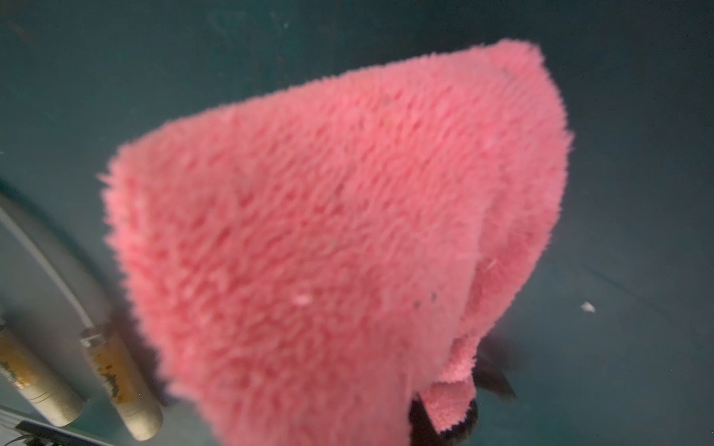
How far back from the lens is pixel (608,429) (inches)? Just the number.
5.7
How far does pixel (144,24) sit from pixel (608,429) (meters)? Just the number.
0.297
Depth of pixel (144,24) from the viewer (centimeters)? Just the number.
9.9
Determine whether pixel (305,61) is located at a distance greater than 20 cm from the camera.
Nope
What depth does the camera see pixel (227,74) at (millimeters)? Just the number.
101
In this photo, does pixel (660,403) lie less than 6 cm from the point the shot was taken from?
Nope
